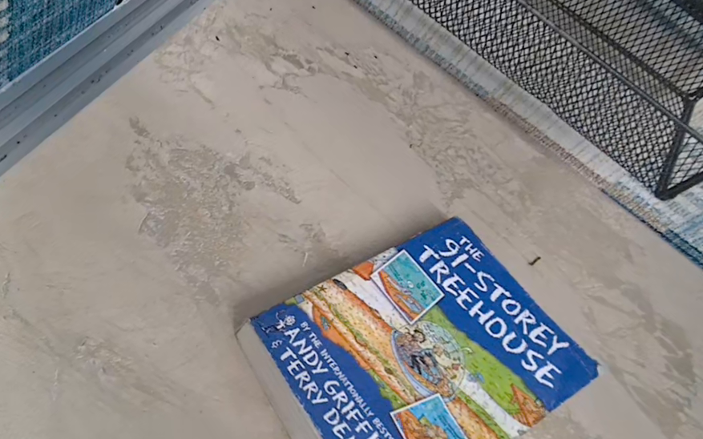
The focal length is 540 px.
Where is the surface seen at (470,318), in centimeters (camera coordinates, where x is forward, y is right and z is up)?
(39.6, 7.1, -6.2)

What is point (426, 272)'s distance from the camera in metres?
0.399

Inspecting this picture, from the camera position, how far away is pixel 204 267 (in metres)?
0.341

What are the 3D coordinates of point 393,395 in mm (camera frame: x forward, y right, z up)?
(332, 21, -96)

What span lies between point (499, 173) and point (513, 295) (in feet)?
0.478

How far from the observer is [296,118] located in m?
0.450

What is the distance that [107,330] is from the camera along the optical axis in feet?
0.938

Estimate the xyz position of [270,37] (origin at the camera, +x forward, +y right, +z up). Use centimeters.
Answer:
(48.4, -7.4, 14.8)

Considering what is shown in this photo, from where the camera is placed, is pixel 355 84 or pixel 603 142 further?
pixel 355 84

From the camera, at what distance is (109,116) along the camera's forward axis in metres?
0.360

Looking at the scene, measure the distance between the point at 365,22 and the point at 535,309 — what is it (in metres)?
0.294

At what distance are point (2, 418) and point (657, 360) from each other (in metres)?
0.487

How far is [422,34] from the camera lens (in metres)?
0.580

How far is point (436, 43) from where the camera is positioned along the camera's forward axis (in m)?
0.582

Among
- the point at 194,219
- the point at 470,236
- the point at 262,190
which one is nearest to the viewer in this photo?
the point at 194,219

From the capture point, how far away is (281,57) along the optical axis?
0.478m

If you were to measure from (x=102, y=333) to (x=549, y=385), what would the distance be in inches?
11.04

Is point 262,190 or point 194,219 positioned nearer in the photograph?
point 194,219

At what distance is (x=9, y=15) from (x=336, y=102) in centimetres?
26.7

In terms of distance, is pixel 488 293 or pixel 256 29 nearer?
pixel 488 293

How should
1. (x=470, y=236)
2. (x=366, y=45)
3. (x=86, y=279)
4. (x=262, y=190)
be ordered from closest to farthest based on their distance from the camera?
1. (x=86, y=279)
2. (x=262, y=190)
3. (x=470, y=236)
4. (x=366, y=45)

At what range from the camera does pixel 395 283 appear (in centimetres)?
38.1

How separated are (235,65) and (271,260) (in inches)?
6.65
